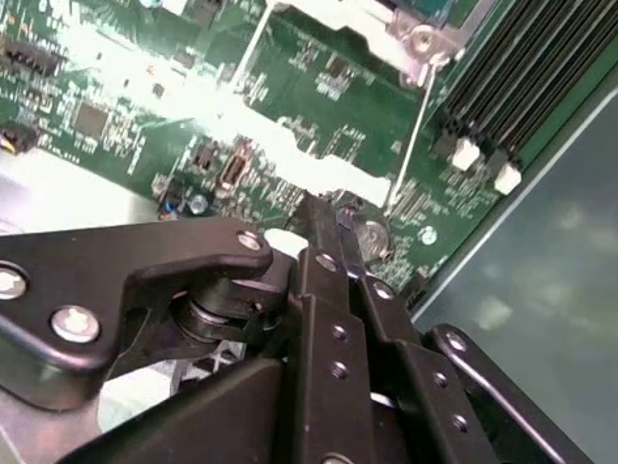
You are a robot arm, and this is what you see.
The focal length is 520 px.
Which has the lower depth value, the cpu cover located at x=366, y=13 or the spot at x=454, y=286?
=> The cpu cover located at x=366, y=13
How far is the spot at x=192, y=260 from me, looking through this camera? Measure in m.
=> ~0.096 m
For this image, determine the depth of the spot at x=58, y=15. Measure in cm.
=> ~18.3 cm
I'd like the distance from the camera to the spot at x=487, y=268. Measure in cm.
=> ~21.5 cm
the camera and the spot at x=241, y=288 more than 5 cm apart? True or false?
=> True
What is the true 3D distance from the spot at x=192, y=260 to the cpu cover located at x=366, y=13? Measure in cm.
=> ~12.2 cm
